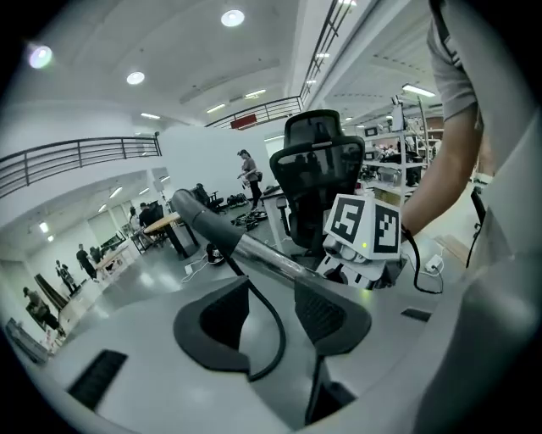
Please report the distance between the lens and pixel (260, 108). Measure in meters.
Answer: I'd say 5.008 meters.
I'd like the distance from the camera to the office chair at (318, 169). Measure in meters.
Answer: 0.629 meters.
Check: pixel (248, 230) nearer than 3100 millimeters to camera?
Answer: Yes
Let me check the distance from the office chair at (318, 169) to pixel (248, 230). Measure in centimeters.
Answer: It's about 198.3 centimeters.
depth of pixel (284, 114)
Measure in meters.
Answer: Close to 5.021 meters.
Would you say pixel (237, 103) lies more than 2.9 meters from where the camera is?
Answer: Yes
